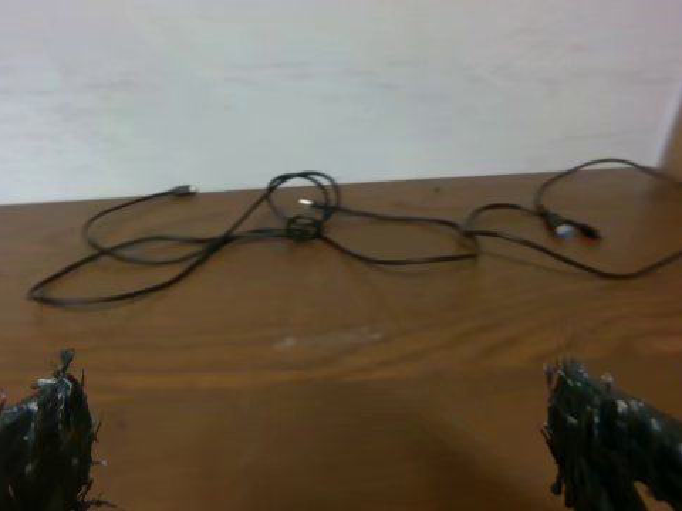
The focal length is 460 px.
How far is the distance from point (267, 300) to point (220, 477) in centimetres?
16.8

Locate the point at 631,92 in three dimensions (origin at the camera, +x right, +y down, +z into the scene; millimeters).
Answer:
(389, -219, 639)

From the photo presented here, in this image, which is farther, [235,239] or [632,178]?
[632,178]

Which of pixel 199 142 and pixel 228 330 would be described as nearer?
pixel 228 330

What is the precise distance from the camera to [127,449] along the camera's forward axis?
0.903 feet

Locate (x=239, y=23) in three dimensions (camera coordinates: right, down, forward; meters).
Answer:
(-0.116, -0.264, 0.514)

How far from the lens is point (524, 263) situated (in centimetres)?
45.7

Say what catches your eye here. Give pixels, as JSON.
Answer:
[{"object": "cables", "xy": [316, 233]}]

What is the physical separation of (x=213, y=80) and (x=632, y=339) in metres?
0.49

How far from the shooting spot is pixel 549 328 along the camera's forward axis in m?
0.38

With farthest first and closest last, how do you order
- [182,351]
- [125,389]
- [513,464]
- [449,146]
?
1. [449,146]
2. [182,351]
3. [125,389]
4. [513,464]

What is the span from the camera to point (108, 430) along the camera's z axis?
11.25 inches

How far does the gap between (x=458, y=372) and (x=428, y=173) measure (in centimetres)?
37.3

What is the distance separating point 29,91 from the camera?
0.51m

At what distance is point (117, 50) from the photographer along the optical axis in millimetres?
504

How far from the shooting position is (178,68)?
0.53m

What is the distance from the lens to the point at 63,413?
0.275 ft

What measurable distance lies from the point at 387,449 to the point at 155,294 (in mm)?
250
